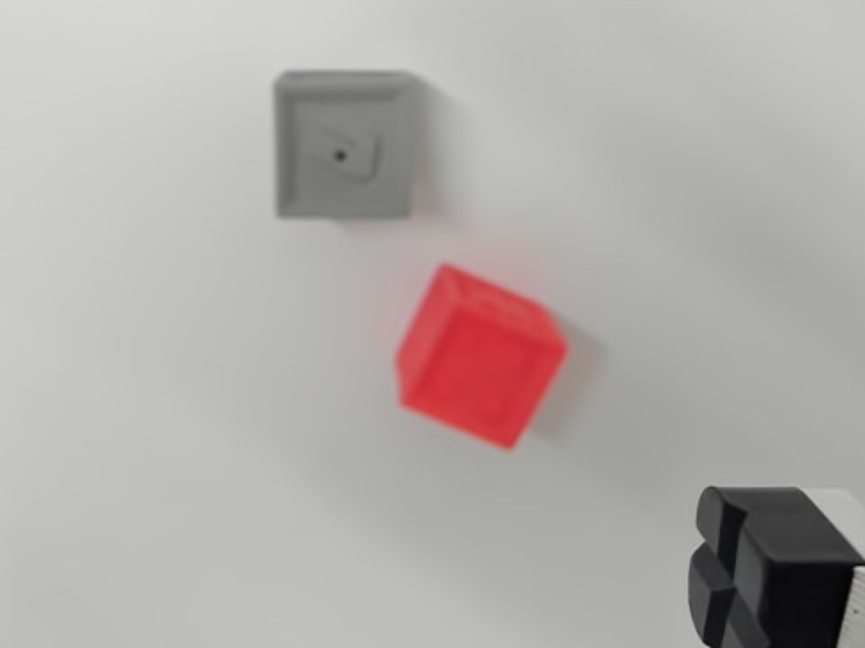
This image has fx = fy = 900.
Operator: Which way does the red cube at [479, 358] slide in the picture if it's pulled toward the grey cube at [344, 122], right or left?
Robot: left
Operator: With zero at the image's left edge, would a horizontal ruler reading at the grey cube at [344, 122] exceed one at the red cube at [479, 358]?
Robot: no
